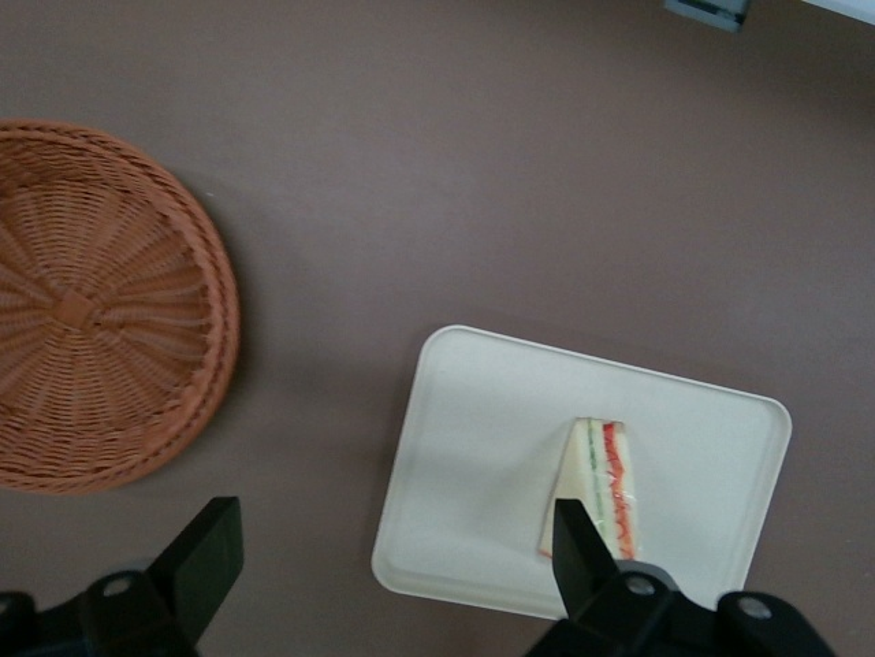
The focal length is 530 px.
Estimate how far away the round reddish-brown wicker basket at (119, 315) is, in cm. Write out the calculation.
Real size ≈ 26.8 cm
Opposite edges: (119, 141), (119, 483)
Size in the image = 483 - 141 = 342 px
Distance from the camera = focal length * real size / size in the image = 530 * 26.8 / 342 = 41.5 cm
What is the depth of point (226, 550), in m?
0.138
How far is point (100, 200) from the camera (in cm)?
44.2
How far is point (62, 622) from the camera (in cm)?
10.0
